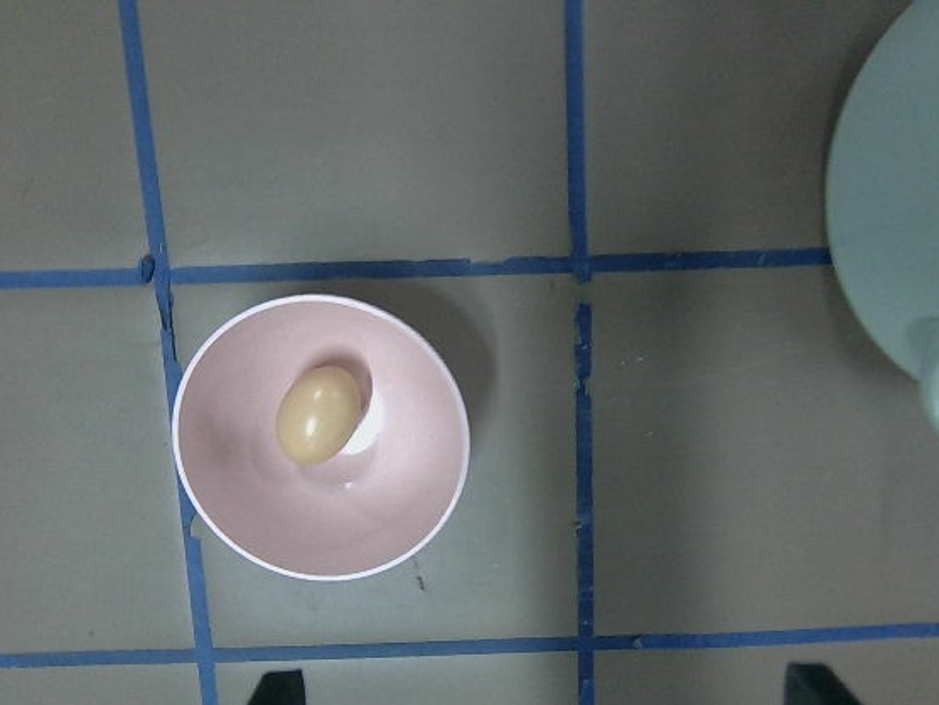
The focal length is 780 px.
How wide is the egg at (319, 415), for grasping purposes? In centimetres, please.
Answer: 5.8
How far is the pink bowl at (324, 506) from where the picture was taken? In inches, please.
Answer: 17.8
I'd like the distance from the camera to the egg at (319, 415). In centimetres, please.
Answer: 41.9
